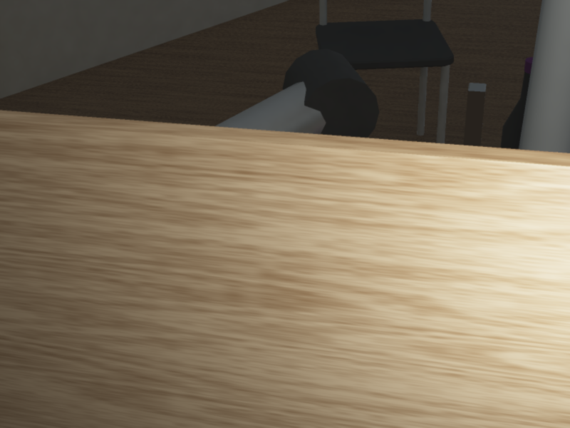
Relative to the camera, the spot at [144, 279] sits at a depth of 70.3 cm.
Measured point to point, the spot at [283, 112] and the spot at [144, 279] are 46.7 cm apart.
The z-distance from the camera to the spot at [298, 108] is 112.7 cm.
Looking through the camera, the spot at [268, 110] is about 111.5 cm away.
Out of the spot at [79, 292] and the spot at [283, 112], the one further from the camera is the spot at [283, 112].
Looking through the camera, the spot at [439, 171] is about 59.3 cm away.
The distance of the spot at [79, 292] from the spot at [551, 221] is about 38.1 cm.
Measured from the camera, the spot at [551, 221] is 59.2 cm away.
